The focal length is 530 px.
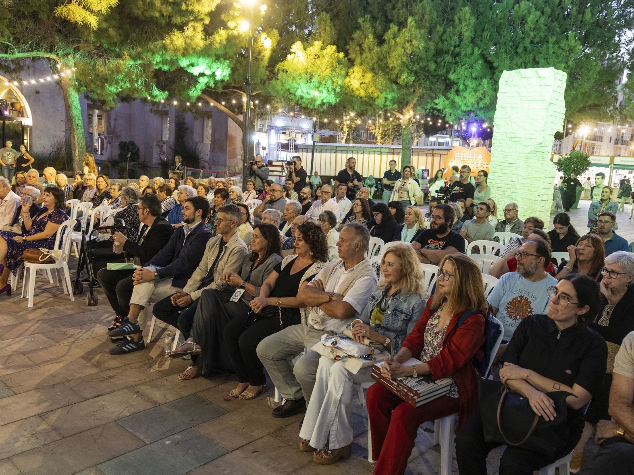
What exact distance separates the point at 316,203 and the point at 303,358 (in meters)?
5.19

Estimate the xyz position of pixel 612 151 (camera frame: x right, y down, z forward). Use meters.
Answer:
(31.65, -9.26, 56.05)

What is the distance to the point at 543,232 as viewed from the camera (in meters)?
4.28

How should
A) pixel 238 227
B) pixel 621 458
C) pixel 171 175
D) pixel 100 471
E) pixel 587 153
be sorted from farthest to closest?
pixel 587 153
pixel 171 175
pixel 238 227
pixel 100 471
pixel 621 458

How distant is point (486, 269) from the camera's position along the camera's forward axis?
210 inches

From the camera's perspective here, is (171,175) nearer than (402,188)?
No

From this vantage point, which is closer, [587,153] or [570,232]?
[570,232]

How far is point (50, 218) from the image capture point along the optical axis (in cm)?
618

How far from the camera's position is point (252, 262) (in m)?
4.38

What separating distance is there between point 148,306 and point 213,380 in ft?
3.94

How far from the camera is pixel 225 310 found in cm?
414

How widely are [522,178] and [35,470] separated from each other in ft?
31.9

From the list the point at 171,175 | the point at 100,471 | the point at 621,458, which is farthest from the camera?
the point at 171,175

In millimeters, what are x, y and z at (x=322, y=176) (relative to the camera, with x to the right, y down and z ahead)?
(233, -2440, 21253)

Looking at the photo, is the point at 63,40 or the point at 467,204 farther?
the point at 63,40

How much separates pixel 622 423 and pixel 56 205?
5.97m

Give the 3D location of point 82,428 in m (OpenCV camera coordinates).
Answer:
(-1.45, 1.19, 3.37)

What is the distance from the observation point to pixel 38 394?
151 inches

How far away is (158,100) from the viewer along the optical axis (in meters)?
16.6

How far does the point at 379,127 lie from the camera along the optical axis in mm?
33343

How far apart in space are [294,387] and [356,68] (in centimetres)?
1601

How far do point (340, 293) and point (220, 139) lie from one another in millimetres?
22395

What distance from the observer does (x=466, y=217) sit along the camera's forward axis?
26.6 feet
